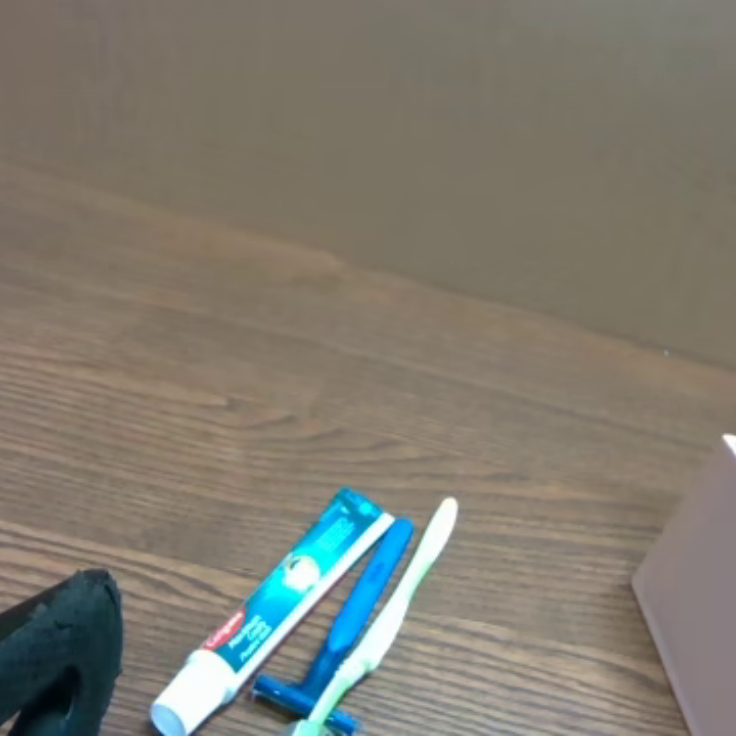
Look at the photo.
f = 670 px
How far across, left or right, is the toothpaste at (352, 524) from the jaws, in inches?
1.8 inches to the left.
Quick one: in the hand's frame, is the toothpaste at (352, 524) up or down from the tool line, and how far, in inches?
5.2 inches down.
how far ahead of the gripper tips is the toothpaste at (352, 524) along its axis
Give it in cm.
~18.1 centimetres.
